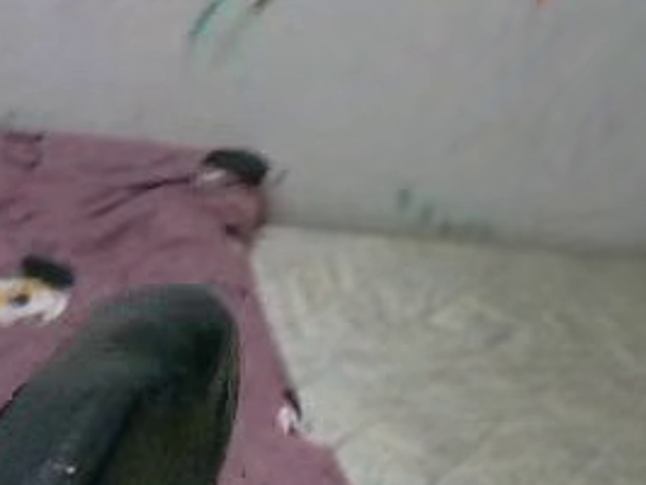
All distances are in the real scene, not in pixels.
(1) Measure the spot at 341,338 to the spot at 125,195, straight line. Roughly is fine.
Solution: about 33 cm
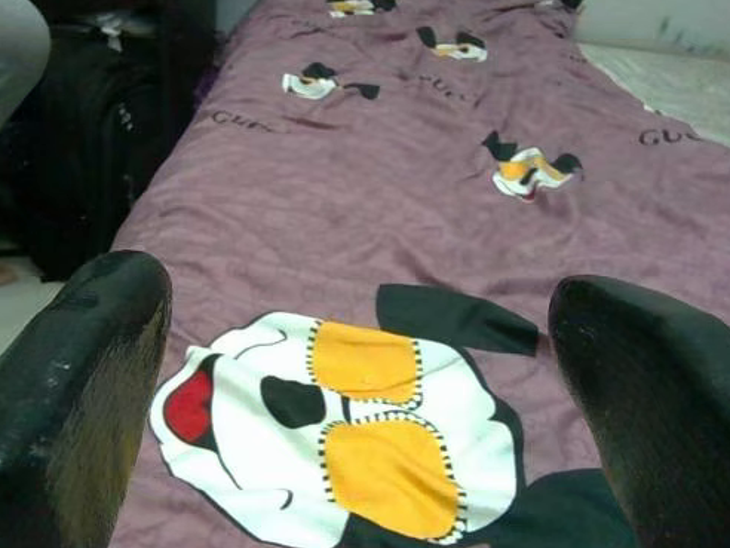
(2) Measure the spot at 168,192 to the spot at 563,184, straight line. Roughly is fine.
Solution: about 38 cm
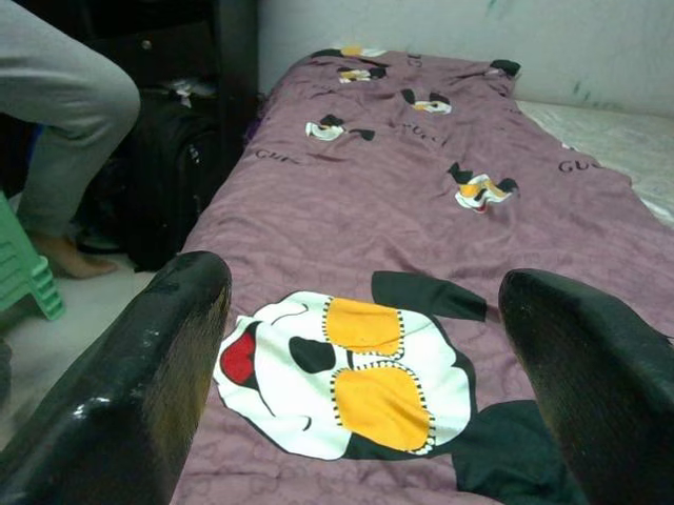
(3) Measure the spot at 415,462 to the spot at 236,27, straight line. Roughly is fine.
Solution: about 106 cm
